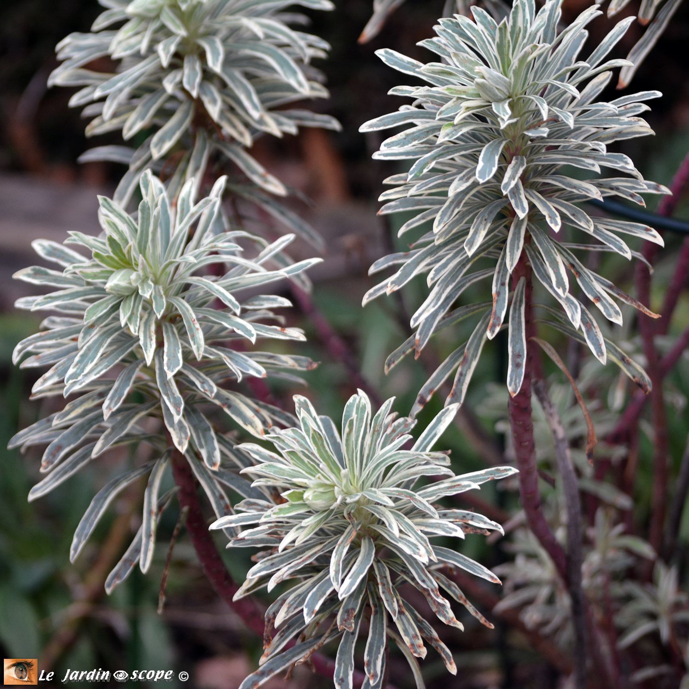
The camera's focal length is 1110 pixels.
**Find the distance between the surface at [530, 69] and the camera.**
about 40.9 centimetres

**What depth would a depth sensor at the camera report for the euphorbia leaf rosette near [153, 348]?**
about 40.6 centimetres

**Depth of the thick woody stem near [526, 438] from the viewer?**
about 42.8 centimetres

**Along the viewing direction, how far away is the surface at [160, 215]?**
about 44.5 centimetres

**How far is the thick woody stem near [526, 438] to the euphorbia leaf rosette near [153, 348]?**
about 14.6 centimetres

